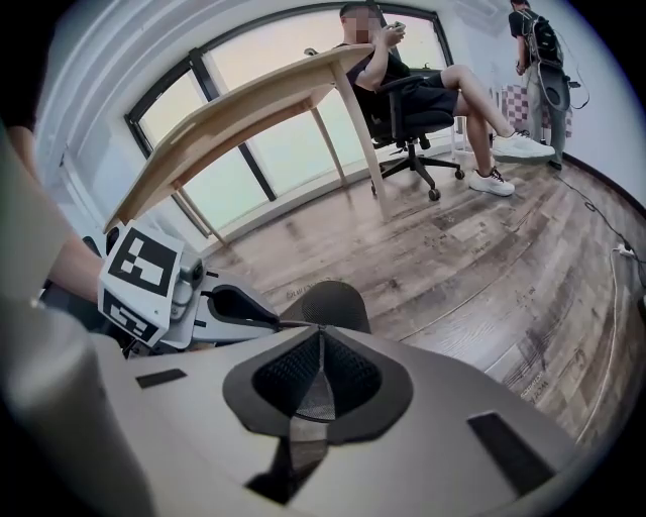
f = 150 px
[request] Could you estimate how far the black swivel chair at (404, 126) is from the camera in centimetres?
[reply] 60.3 centimetres
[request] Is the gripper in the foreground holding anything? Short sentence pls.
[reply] No, it doesn't appear to be holding anything.
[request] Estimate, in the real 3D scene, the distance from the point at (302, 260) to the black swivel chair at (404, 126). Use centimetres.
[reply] 88.8 centimetres
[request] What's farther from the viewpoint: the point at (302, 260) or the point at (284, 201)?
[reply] The point at (284, 201)
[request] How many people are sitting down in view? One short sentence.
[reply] One person is sitting down.
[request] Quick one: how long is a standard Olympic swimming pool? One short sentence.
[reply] An Olympic swimming pool is 50 metres long.
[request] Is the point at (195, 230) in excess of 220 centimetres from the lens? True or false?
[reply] False
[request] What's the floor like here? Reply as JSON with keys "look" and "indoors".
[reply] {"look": "wood planks", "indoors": true}
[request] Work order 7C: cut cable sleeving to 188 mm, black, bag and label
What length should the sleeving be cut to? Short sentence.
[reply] It should be cut to 188 mm.
